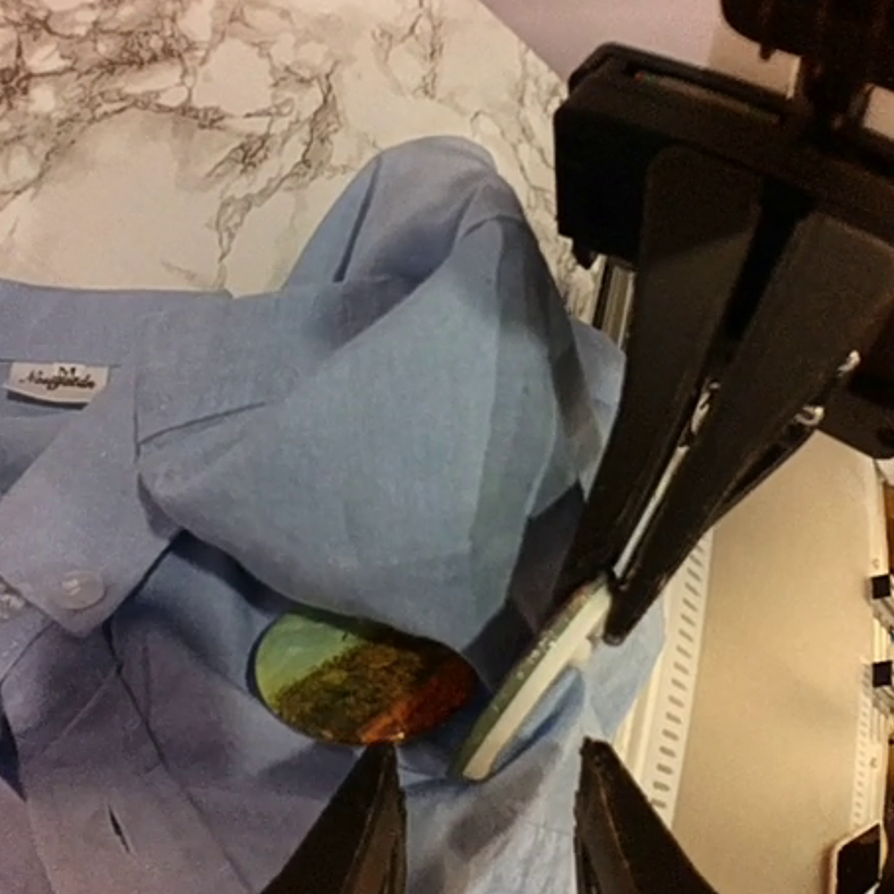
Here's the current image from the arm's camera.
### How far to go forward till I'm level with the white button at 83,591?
~5.5 cm

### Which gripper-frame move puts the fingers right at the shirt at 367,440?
left: 2.0 cm; up: 3.9 cm; forward: 3.6 cm

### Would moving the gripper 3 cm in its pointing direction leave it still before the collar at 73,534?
yep

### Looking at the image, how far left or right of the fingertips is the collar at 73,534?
left: 11.0 cm

